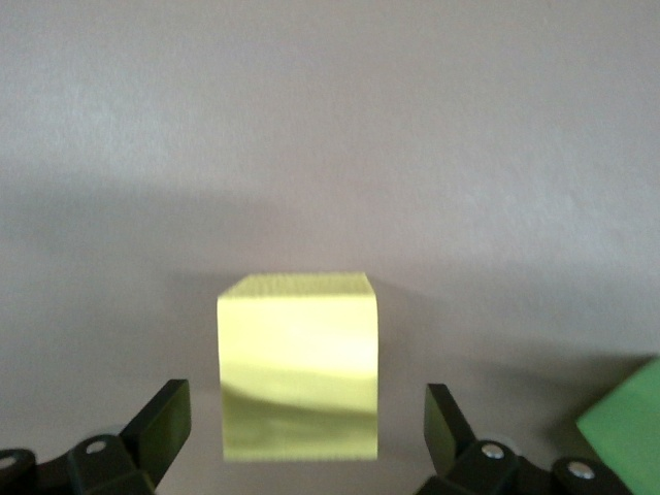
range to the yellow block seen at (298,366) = 14 centimetres
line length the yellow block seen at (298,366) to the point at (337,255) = 7 centimetres
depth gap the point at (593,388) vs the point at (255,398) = 6 centimetres
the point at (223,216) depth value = 20 centimetres
